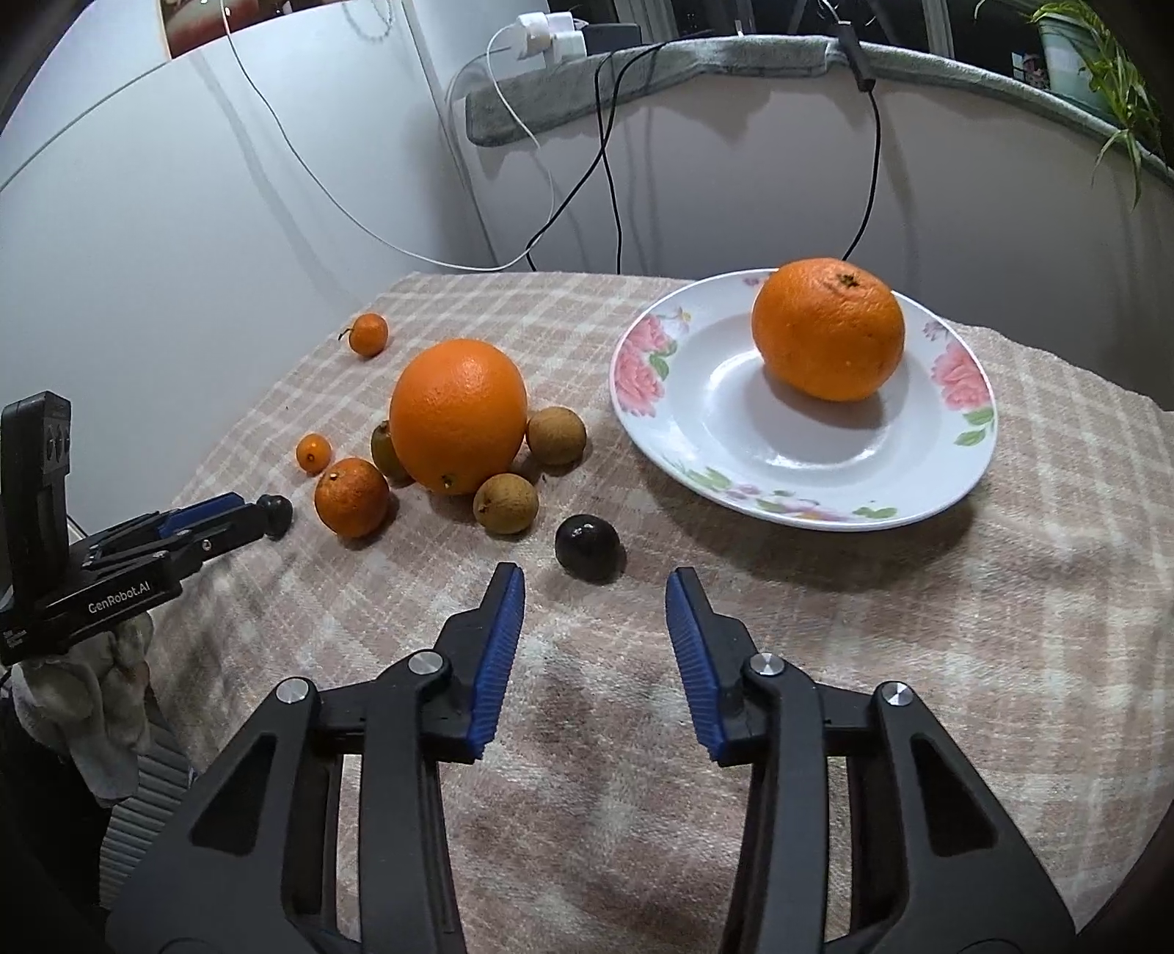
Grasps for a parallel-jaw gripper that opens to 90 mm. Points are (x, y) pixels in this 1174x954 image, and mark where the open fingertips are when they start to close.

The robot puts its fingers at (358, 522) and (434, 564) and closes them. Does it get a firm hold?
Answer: No

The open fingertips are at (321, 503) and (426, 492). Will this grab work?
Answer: No

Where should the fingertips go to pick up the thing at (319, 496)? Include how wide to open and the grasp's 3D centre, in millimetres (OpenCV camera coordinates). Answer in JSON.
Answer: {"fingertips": [[313, 523], [412, 520]], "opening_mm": 69, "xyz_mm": [-115, 29, 201]}

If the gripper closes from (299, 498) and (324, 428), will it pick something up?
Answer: Yes

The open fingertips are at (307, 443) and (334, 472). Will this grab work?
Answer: Yes

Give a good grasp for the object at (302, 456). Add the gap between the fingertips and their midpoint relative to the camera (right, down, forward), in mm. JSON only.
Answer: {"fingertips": [[282, 495], [349, 423]], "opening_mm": 67, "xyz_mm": [-178, -4, 255]}

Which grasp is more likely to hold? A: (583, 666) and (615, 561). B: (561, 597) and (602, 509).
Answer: B

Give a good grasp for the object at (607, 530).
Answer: [[559, 516], [621, 596]]

